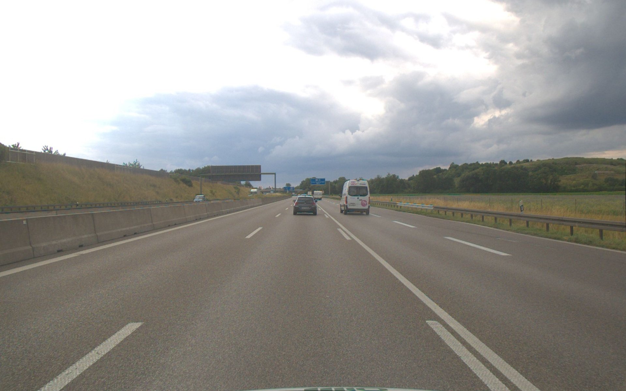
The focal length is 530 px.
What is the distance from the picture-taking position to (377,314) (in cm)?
705

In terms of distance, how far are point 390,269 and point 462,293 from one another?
9.17 ft

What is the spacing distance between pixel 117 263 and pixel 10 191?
181 feet

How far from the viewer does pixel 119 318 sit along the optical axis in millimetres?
6707

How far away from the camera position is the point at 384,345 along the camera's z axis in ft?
18.5

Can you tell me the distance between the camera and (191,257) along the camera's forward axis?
13159 millimetres

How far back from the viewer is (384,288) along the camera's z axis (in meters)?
9.00

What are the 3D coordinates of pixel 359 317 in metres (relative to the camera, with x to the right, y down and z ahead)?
(0.54, 1.56, 6.88)

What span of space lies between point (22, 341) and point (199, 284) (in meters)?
3.66

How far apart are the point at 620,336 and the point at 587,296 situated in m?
2.64

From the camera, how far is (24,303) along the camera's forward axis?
25.0 ft

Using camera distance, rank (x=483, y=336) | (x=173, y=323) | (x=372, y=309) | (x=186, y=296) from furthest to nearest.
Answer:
(x=186, y=296) > (x=372, y=309) > (x=173, y=323) > (x=483, y=336)

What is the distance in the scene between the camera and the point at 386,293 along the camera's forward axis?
28.0 feet

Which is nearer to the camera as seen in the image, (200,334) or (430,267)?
(200,334)

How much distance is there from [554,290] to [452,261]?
4018mm

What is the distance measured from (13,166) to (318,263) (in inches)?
2677

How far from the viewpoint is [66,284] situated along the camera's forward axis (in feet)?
30.0

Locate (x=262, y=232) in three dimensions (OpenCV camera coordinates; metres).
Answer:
(-2.31, 1.60, 22.12)

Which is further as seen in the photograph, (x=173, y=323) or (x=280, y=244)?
(x=280, y=244)

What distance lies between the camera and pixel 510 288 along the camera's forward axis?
29.9ft

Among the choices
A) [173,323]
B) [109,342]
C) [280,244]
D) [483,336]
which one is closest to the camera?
[109,342]

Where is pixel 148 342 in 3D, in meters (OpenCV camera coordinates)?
(-1.82, 1.54, 5.65)

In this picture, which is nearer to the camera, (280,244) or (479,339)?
(479,339)
